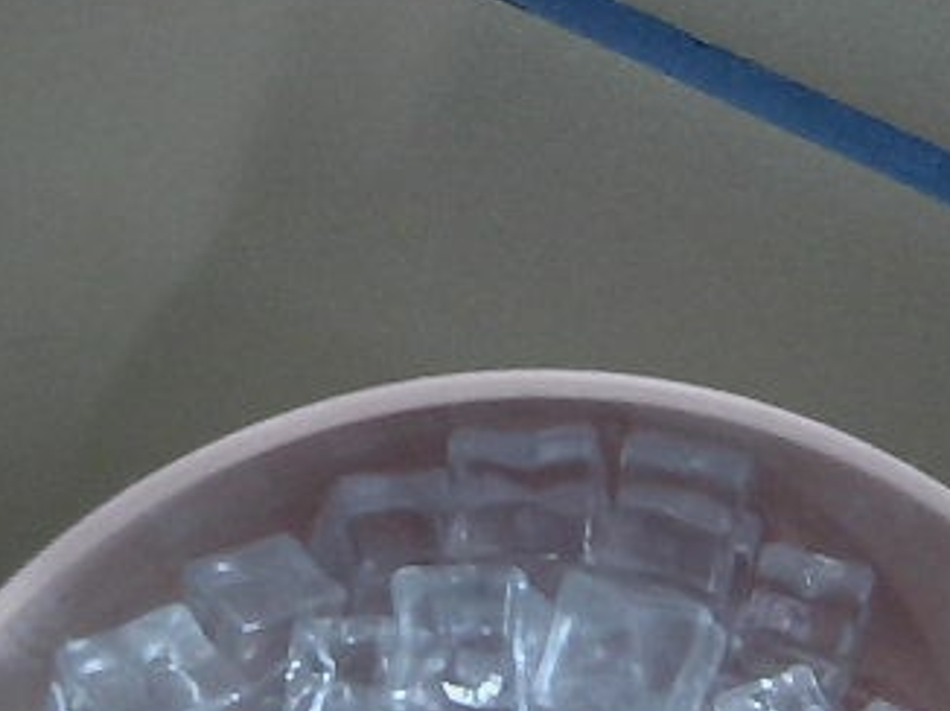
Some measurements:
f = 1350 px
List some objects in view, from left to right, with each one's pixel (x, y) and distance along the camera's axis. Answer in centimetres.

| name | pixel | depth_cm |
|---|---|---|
| clear plastic cube | [246, 598] | 23.1 |
| clear plastic cube | [368, 525] | 22.9 |
| clear plastic cube | [528, 499] | 21.7 |
| clear plastic cube | [686, 540] | 21.4 |
| clear plastic cube | [727, 476] | 21.3 |
| clear plastic cube | [808, 607] | 22.9 |

